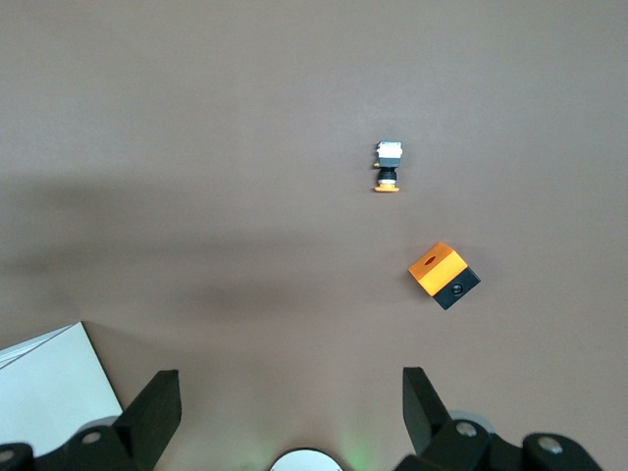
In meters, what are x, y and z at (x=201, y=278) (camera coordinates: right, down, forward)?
(-0.200, 0.072, 0.660)

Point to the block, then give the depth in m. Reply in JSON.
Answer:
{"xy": [444, 276], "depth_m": 0.567}

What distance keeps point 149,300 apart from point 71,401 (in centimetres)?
18.9

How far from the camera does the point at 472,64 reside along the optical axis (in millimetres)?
585

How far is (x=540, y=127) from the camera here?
59.8cm

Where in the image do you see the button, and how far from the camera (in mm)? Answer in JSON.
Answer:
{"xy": [390, 165], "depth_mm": 590}

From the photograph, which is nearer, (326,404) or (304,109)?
(304,109)

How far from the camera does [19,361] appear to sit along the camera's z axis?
1.731 ft

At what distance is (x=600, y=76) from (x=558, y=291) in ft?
1.15

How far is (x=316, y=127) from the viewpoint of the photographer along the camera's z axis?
0.61m

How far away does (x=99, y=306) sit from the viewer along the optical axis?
675 millimetres

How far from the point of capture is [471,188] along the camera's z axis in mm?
619

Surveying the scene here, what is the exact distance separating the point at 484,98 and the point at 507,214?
0.624 feet

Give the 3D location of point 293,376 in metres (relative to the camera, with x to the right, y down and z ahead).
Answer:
(-0.041, 0.253, 0.687)

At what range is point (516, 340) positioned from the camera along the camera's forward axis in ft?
2.17

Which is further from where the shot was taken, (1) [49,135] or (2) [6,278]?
(2) [6,278]

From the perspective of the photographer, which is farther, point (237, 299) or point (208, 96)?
point (237, 299)

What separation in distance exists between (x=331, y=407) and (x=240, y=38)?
25.57 inches

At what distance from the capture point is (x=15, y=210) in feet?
2.13
